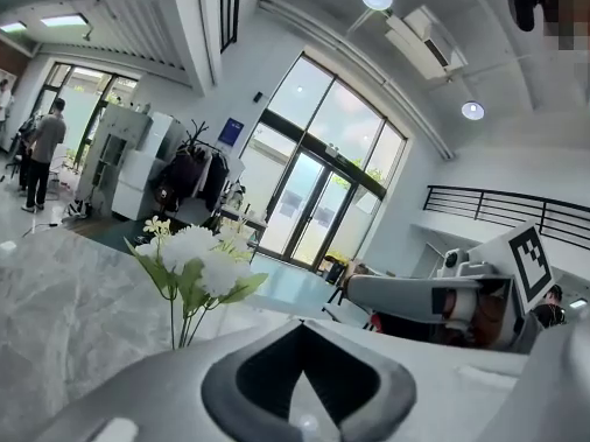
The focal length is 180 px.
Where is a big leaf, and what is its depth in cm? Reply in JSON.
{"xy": [246, 286], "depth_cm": 19.6}
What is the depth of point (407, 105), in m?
3.28
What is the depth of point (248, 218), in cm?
246.5
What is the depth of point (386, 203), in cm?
408.6
